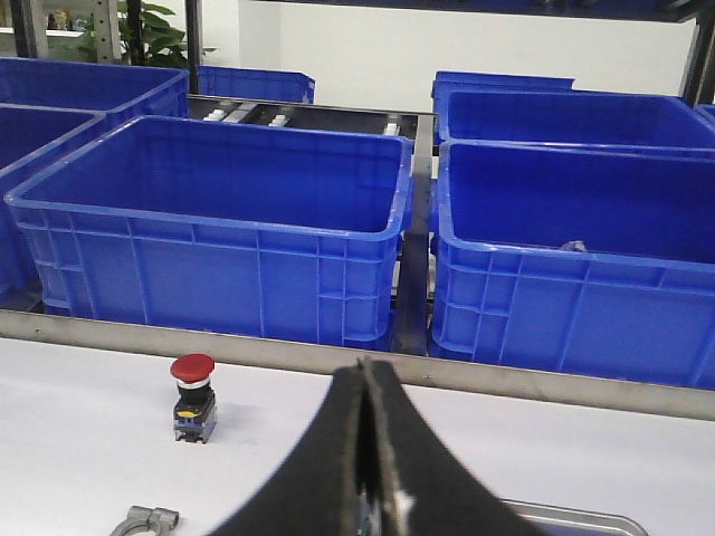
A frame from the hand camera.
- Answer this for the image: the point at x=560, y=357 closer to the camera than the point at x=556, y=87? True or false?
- True
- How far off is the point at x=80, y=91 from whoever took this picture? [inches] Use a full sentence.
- Along the camera's viewing axis, the point at x=80, y=91 is 45.5in out.
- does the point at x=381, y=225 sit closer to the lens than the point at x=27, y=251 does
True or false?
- False
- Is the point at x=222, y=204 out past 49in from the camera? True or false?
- False
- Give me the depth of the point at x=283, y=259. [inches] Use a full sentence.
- The camera is separated from the point at x=283, y=259 by 22.7in.
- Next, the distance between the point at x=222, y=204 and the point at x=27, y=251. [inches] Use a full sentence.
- A straight line from the point at x=222, y=204 to the point at x=27, y=251 would be 11.3in long.
